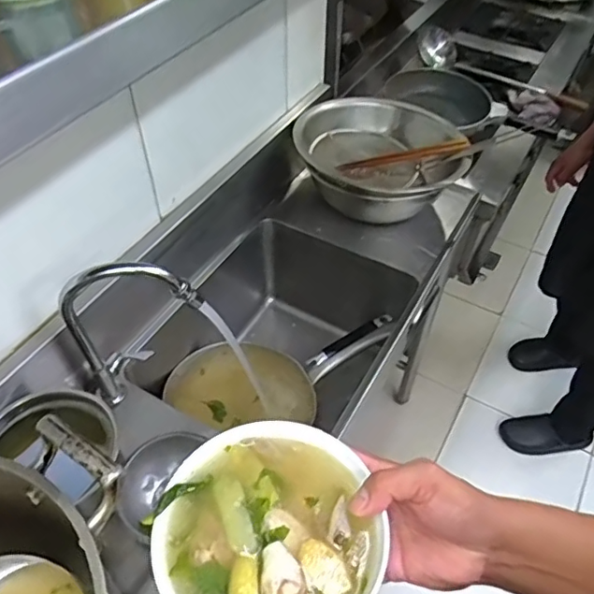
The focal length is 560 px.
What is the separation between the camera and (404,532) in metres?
0.441

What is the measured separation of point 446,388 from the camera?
2.004m

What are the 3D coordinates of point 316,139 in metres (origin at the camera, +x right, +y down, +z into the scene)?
(0.044, -0.349, 1.235)

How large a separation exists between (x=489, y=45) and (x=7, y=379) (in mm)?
1925

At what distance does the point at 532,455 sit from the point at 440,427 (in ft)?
1.168

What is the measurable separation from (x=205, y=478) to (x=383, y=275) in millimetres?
765

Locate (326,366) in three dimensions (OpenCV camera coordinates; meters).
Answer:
(0.062, 0.144, 1.155)

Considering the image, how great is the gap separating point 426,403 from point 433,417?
0.064m

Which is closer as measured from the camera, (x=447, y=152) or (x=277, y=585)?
(x=277, y=585)

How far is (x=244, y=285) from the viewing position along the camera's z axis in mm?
1361

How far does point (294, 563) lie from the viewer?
40.0 cm

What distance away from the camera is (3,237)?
0.713 m

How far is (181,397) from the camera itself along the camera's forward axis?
3.601ft

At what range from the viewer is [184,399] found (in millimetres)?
1095

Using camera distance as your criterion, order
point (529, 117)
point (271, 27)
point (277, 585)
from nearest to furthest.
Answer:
point (277, 585), point (271, 27), point (529, 117)

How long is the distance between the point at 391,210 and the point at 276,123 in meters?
0.300

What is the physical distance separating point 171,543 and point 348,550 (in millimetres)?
129

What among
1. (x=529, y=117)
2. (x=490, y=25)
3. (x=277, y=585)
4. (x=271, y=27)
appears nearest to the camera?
(x=277, y=585)

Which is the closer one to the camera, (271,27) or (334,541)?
(334,541)

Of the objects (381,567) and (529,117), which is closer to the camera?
(381,567)

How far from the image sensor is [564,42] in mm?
2185

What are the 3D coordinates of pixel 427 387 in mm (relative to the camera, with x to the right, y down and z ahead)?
(477, 330, 2030)

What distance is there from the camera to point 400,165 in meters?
1.206
